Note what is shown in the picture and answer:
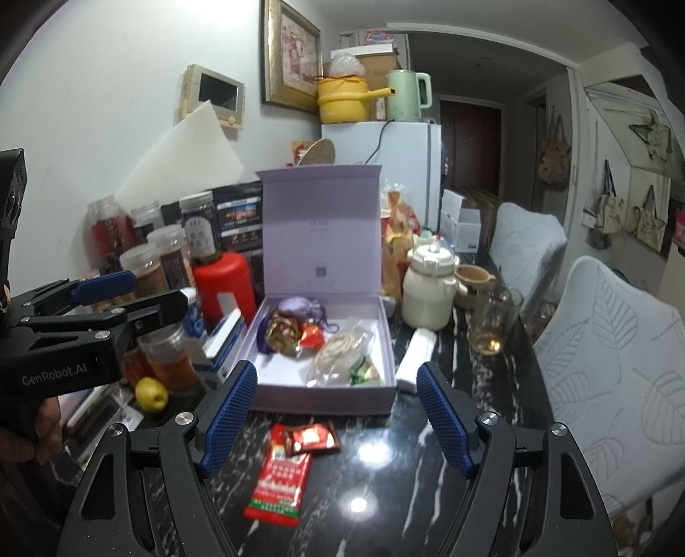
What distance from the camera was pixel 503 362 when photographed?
38.5cm

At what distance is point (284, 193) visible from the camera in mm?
468

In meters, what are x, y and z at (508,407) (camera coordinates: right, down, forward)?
(0.254, 0.170, 0.304)

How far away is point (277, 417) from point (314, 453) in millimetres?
77

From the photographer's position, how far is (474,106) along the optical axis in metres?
2.617

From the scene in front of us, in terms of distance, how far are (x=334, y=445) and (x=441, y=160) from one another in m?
1.046

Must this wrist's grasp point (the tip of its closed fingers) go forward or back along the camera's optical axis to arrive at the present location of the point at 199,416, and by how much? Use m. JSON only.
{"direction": "back", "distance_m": 0.052}

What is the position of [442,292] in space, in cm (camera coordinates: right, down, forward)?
(17.6, 0.0, 41.9)

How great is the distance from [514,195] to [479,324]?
132.46 inches

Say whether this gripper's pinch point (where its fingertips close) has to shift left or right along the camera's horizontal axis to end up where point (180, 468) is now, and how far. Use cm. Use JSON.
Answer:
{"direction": "left", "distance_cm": 4.6}

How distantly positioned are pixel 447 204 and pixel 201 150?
81.6 centimetres

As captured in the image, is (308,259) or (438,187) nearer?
(308,259)

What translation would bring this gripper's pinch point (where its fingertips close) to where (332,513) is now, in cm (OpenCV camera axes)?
(-0.7, 19.8, 7.8)

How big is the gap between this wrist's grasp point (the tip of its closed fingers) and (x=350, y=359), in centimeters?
23.9

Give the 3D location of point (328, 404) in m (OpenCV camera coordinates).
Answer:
(-0.011, 0.143, 0.317)

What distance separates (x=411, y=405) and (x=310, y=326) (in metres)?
0.209

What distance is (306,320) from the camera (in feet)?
1.508

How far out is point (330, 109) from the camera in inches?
35.27

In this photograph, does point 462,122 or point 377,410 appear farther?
point 462,122

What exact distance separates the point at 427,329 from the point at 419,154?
793 mm

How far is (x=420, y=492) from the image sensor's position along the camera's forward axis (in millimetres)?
221

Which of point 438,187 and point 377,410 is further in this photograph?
point 438,187

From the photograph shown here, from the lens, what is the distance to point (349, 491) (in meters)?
0.232

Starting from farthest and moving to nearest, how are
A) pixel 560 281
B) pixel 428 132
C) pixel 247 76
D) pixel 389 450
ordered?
pixel 560 281 → pixel 428 132 → pixel 247 76 → pixel 389 450

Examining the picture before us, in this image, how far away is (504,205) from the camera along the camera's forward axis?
74.7 cm

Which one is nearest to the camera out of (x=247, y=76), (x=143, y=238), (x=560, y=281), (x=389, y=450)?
(x=389, y=450)

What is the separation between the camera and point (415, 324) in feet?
1.523
